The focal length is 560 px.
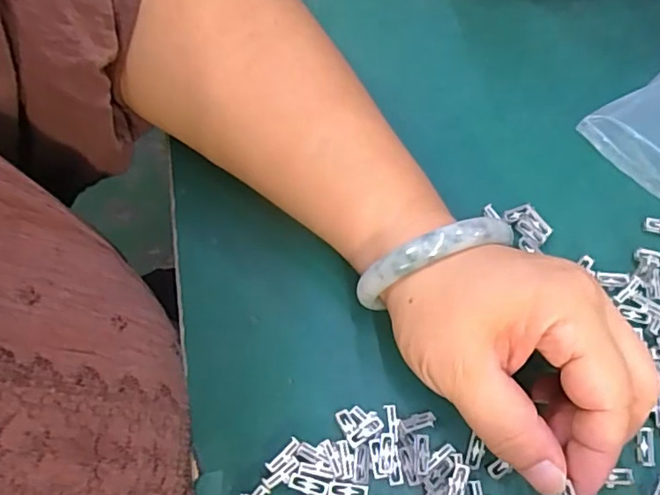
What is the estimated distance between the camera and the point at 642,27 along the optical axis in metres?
0.326

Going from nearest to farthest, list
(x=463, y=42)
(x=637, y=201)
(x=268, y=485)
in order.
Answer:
(x=268, y=485) → (x=637, y=201) → (x=463, y=42)

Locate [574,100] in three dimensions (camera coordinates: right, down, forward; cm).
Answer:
(13.8, -8.2, 30.5)

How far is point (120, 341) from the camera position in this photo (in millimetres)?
225

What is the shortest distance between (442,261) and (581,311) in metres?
0.052

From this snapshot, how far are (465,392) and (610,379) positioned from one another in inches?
1.89

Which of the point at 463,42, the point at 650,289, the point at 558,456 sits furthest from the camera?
the point at 463,42

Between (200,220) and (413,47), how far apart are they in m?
0.154

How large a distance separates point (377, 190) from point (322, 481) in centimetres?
12.2

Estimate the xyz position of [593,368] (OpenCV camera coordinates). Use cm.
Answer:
(8.7, 4.0, 17.3)

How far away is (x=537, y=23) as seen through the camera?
0.332 meters

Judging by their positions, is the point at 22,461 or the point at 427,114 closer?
the point at 22,461

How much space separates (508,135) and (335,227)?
128 millimetres

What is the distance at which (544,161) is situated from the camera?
29.3cm

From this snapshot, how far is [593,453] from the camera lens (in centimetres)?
17.7

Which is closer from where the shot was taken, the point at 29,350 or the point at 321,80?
the point at 29,350

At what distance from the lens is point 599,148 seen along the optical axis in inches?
11.51

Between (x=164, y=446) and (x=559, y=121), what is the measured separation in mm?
253

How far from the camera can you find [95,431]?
7.98 inches

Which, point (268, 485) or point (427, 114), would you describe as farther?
point (427, 114)

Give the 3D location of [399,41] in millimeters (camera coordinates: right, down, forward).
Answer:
(42, -116, 326)

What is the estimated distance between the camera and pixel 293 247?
0.898 ft

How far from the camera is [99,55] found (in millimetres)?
239
